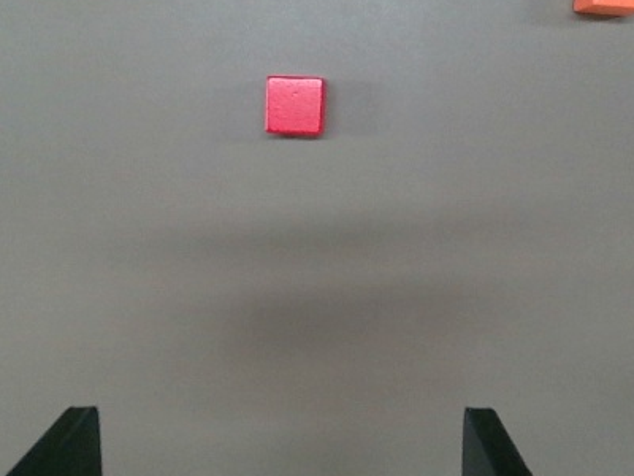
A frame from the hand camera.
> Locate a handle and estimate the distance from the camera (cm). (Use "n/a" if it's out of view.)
n/a
